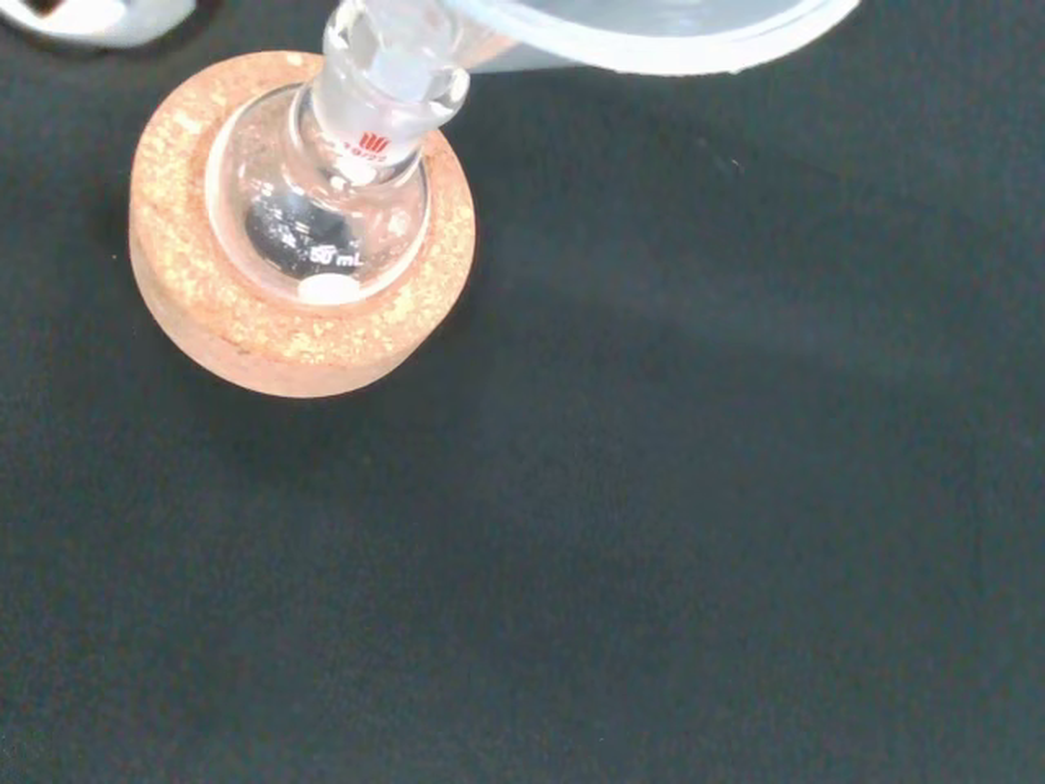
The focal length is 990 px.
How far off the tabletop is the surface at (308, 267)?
36 mm

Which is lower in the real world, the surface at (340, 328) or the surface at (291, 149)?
the surface at (340, 328)

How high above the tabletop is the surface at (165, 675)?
0 mm

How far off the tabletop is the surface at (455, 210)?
31 mm

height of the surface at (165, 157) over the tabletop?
31 mm

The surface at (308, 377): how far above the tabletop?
19 mm

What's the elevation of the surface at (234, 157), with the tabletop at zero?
38 mm

